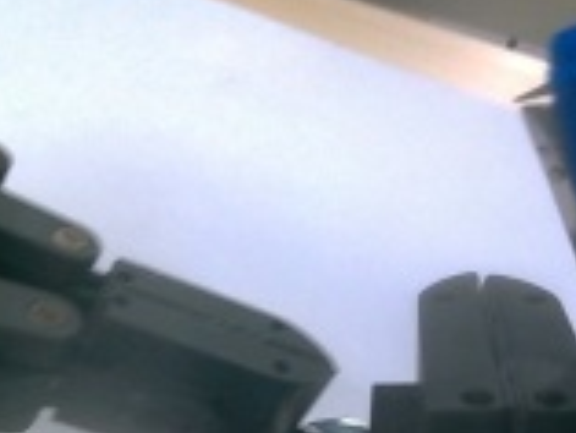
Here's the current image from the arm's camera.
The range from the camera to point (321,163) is 28cm.
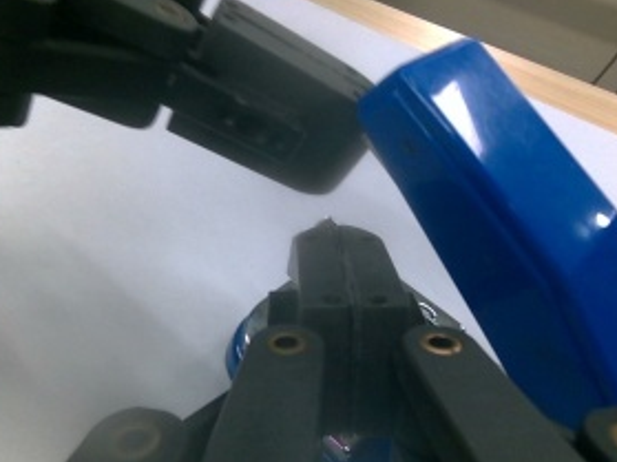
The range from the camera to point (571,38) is 117cm.
